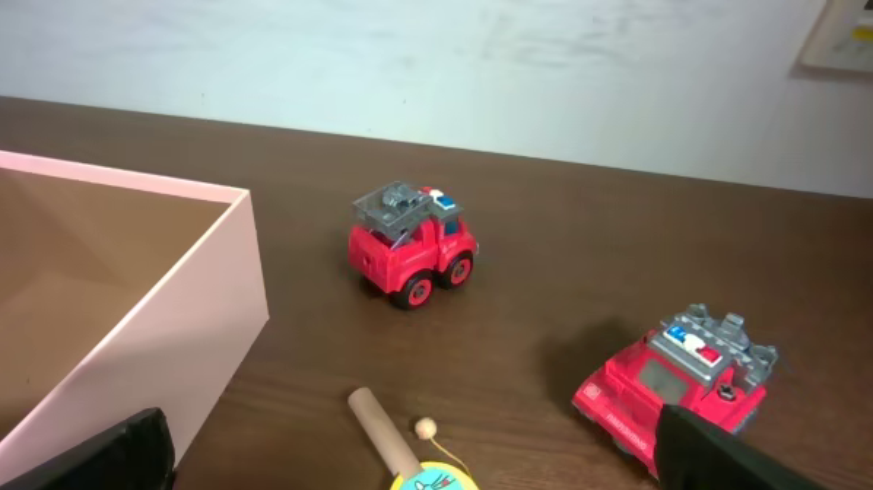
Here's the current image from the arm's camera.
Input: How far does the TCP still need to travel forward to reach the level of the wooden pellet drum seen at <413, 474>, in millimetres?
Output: 104 mm
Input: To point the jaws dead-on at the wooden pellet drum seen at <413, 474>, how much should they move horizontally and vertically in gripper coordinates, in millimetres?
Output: right 6 mm, down 130 mm
